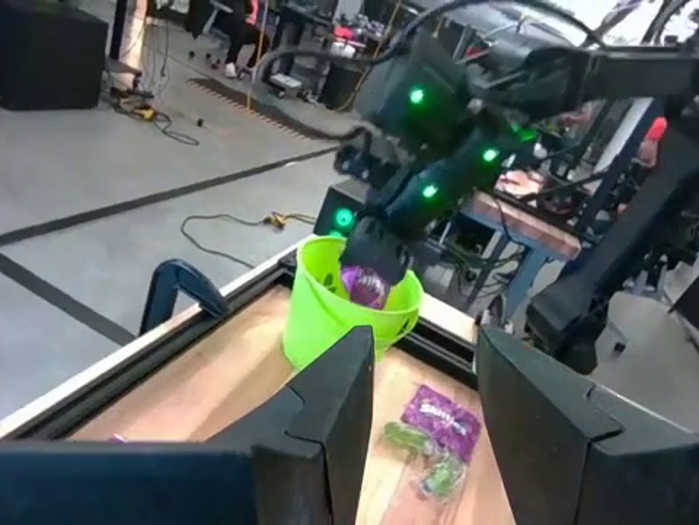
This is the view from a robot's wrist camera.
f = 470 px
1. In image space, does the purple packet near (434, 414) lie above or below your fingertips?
Below.
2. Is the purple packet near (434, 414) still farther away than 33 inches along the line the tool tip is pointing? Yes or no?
No.
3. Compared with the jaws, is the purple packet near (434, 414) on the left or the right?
Right.
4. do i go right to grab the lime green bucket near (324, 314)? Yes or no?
No.
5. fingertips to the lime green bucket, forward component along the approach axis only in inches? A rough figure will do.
13 inches.
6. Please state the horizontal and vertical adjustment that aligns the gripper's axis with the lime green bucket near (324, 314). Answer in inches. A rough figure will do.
3 inches left, 6 inches down.
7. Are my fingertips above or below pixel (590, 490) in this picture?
Above.
